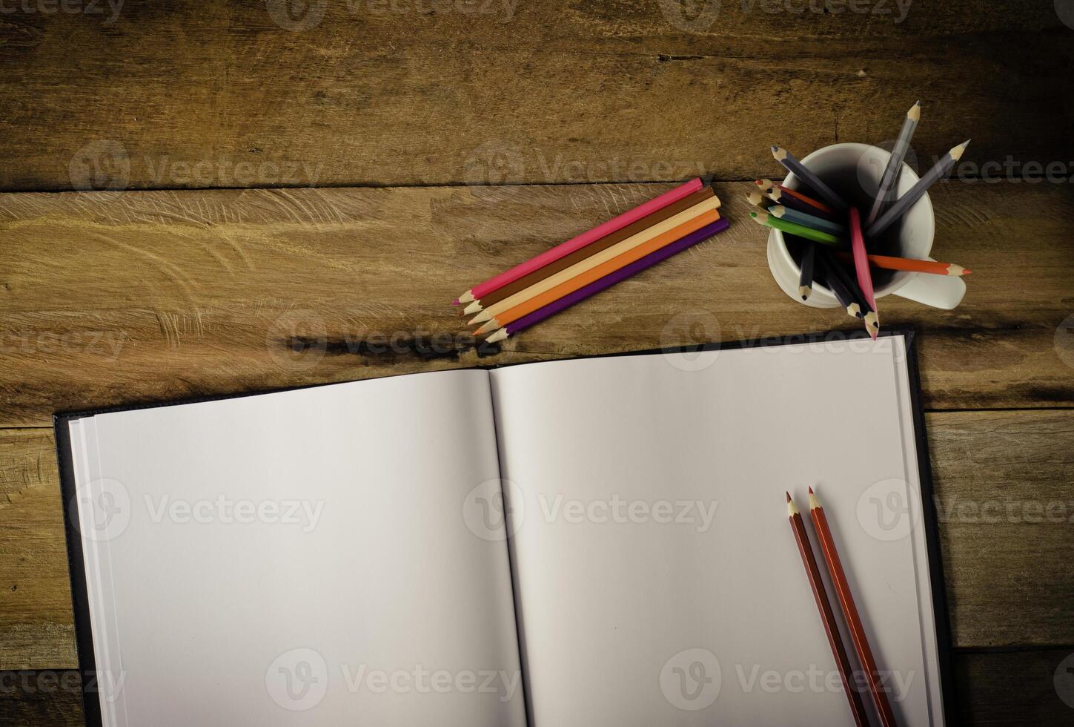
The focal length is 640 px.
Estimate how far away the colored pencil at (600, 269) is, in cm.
57.4
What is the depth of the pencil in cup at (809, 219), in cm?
47.9
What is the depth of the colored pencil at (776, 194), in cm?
47.9
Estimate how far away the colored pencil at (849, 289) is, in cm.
48.0
